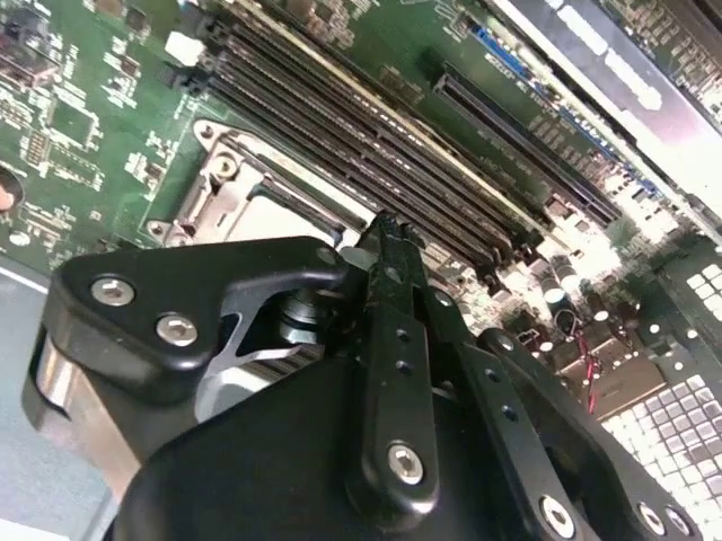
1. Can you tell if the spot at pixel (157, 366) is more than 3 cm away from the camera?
yep
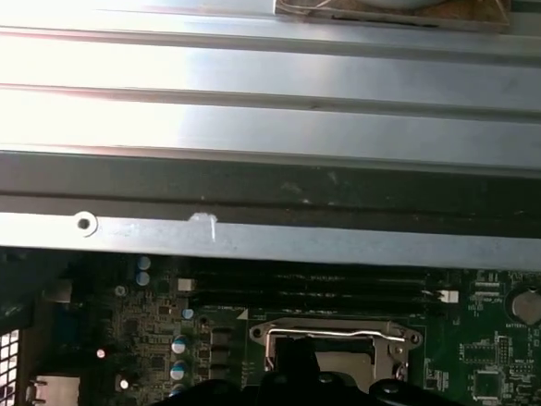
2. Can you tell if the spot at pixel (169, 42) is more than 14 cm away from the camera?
yep
